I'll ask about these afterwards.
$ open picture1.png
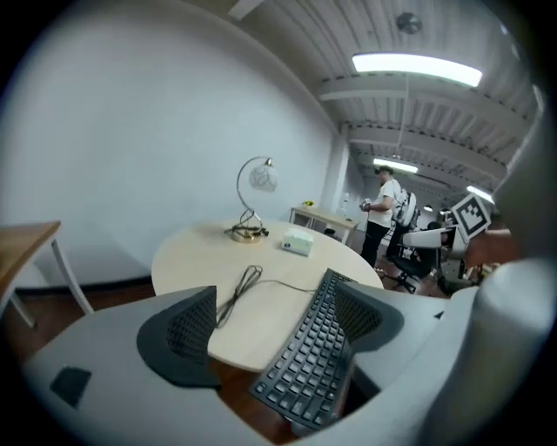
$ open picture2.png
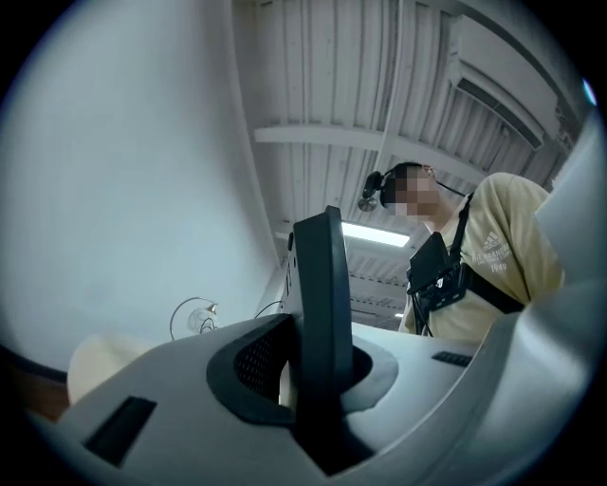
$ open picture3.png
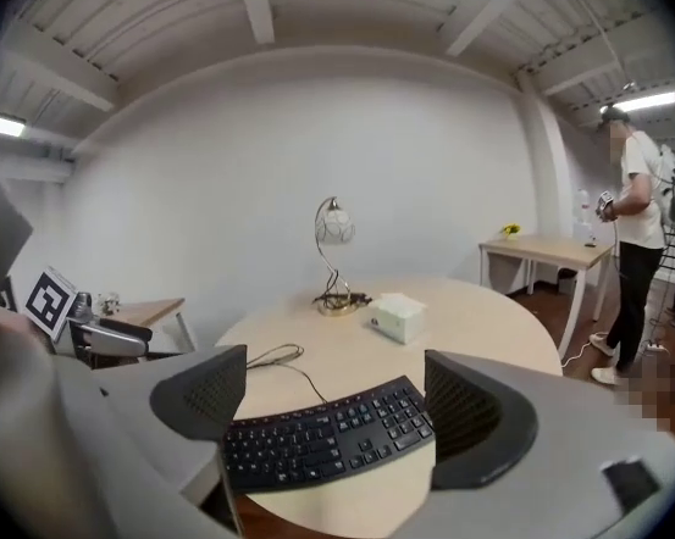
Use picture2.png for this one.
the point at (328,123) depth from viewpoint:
1.40m
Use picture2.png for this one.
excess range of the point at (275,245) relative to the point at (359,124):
1.73m
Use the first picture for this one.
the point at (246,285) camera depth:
0.32m
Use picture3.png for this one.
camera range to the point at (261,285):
1.44m
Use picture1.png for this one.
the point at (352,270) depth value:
0.50m
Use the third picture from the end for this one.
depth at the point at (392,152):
3.17m
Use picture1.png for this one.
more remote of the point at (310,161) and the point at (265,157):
The point at (310,161)
